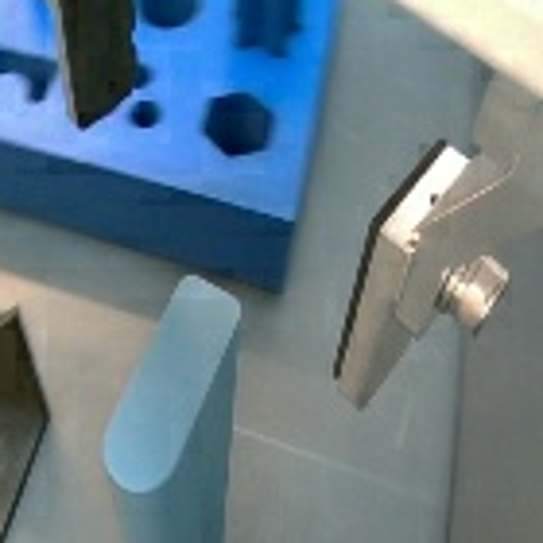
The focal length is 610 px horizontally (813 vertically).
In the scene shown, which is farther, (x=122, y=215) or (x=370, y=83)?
(x=370, y=83)

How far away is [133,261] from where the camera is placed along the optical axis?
0.364 m

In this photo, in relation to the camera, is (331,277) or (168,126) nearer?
(168,126)

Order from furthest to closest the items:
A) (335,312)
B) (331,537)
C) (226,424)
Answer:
(335,312) > (331,537) > (226,424)

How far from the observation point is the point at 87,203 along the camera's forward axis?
352mm

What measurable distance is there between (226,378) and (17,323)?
0.125 metres

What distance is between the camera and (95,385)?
0.322 metres

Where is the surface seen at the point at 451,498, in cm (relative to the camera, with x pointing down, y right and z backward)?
(8.5, 8.9, -31.0)

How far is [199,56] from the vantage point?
0.381 metres

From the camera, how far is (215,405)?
17.4 cm

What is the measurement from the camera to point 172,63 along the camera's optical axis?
14.78 inches

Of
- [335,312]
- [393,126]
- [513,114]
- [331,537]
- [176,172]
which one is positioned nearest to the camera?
[513,114]

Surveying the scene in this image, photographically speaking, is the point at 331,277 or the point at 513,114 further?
the point at 331,277

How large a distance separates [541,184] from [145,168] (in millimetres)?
258

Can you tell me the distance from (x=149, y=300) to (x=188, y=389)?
200 mm

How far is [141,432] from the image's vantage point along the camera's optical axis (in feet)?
0.495

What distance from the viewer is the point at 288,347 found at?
347 mm

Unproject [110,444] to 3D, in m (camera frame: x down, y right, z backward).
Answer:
(0.033, -0.041, -0.148)

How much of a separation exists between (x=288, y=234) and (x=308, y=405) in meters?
0.070

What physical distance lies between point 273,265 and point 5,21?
0.701ft

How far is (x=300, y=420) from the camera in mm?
326

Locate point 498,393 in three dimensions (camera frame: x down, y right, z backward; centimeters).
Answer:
(4.7, 11.4, -32.0)

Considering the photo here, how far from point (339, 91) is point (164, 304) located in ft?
0.613
